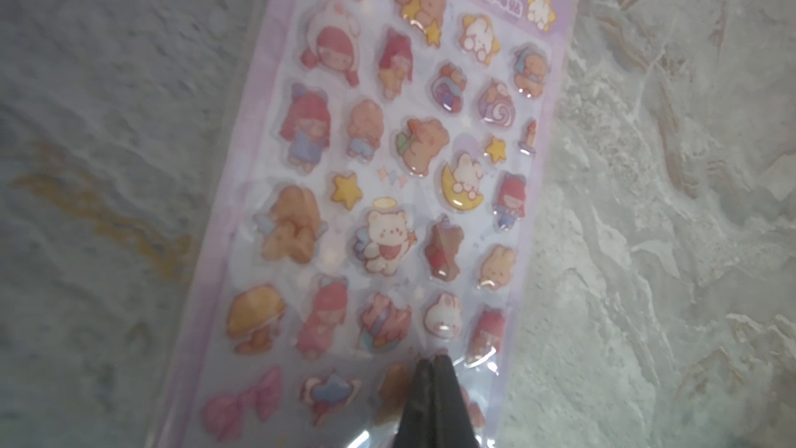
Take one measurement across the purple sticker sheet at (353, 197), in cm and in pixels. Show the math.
Real size ≈ 9.6 cm
Endpoints: (222, 174), (531, 230)
Size in pixels = √((531 − 222)² + (230 − 174)²) = 314 px
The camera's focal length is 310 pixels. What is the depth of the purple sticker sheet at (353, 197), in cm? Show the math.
Depth = focal length × real size ÷ size in pixels = 310 × 9.6 ÷ 314 = 9.5 cm
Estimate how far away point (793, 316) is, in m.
0.195
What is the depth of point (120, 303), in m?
0.069
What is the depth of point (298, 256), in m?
0.080
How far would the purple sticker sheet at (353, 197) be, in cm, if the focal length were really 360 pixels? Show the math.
Depth = focal length × real size ÷ size in pixels = 360 × 9.6 ÷ 314 = 11.0 cm
